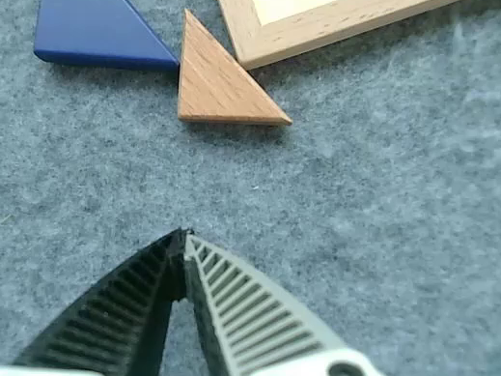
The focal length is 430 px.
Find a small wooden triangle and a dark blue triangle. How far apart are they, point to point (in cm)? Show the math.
Small wooden triangle: pixel (218, 87), depth ≈ 13.0 cm
Dark blue triangle: pixel (88, 17), depth ≈ 13.7 cm
Offset across the image ≈ 4.7 cm
Depth offset = 13.7 - 13.0 = 0.7 cm
Distance = √(offset across the image² + depth offset²) = √(4.7² + 0.7²) = 4.8 cm
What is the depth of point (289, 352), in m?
0.082
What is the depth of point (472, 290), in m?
0.125
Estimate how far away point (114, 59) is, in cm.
13.5
